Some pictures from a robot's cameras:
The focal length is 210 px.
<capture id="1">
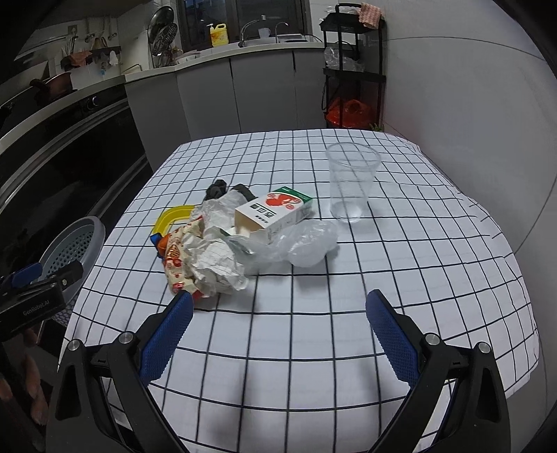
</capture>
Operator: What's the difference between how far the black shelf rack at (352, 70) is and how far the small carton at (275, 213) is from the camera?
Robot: 16.7 inches
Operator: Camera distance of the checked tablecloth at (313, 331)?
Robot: 7.4 inches
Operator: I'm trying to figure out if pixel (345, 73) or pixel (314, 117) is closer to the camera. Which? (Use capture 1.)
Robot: Pixel (345, 73)
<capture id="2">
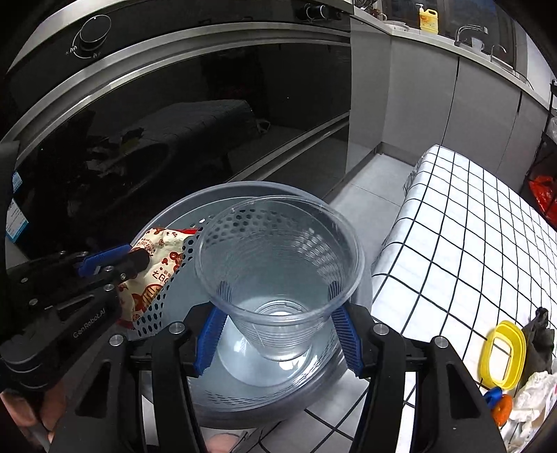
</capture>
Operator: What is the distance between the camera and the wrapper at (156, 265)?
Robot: 6.2 inches
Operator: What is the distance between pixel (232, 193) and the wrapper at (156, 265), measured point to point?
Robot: 5.8 inches
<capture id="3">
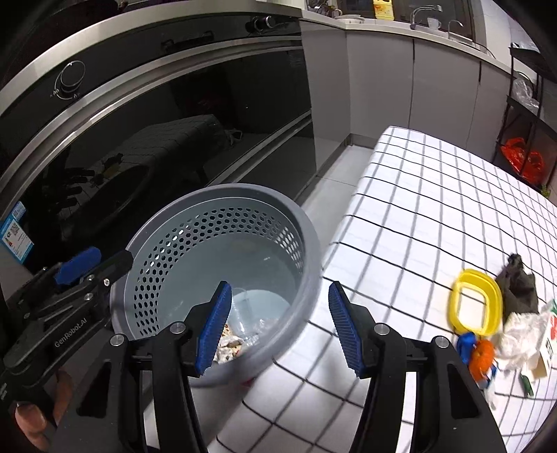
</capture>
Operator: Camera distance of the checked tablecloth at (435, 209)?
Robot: 9.6 inches
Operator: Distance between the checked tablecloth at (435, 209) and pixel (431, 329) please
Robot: 6.9 inches
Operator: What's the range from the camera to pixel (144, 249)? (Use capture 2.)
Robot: 6.0 inches
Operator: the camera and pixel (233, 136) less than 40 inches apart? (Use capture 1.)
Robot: Yes
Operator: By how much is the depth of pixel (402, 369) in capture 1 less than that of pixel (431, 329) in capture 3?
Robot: 3.6 inches
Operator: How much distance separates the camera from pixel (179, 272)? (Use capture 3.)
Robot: 13.5 inches
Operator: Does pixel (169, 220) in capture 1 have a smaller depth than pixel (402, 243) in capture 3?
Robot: No
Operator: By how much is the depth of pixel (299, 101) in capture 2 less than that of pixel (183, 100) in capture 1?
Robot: 24.4 inches
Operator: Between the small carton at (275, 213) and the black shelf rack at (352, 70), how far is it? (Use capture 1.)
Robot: 34.6 inches
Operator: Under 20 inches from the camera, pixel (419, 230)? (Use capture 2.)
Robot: Yes
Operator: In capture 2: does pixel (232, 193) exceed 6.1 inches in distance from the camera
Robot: Yes
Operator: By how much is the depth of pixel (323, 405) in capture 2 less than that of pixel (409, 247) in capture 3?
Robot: 3.6 inches
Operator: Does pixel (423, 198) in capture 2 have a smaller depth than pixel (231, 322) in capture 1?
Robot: No
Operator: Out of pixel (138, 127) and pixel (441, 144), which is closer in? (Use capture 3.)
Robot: Pixel (138, 127)
